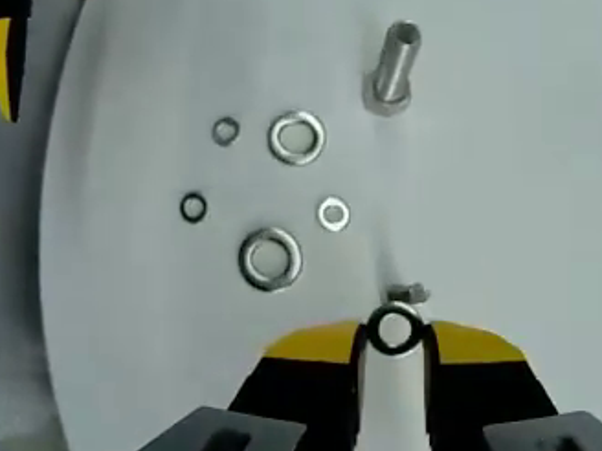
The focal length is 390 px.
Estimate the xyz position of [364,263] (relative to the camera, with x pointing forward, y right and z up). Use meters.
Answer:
(0.219, 0.035, -0.022)

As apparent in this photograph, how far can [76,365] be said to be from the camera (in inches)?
8.35

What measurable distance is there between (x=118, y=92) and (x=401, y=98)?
7.86 inches

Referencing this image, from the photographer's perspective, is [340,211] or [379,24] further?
[379,24]

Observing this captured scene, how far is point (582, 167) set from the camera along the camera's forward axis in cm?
22.4

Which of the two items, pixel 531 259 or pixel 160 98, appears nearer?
pixel 531 259

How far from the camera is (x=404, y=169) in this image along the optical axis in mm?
230

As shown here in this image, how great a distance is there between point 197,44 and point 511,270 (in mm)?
263

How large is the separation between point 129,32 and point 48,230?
161mm

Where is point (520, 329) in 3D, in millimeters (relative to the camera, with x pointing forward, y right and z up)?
(206, 129, -69)

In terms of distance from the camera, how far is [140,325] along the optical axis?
0.217 m

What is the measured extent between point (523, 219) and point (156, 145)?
24.2 centimetres

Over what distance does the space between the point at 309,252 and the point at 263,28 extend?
16.3 centimetres

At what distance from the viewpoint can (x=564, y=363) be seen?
0.650 ft

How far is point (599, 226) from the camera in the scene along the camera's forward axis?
0.215 m

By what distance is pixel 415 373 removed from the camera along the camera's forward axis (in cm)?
20.5

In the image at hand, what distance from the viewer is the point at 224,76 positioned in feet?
0.815

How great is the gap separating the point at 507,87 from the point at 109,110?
290 mm

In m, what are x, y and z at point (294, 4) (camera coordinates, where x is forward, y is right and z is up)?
(0.260, -0.011, 0.164)

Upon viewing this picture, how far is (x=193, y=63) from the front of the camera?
25.1cm
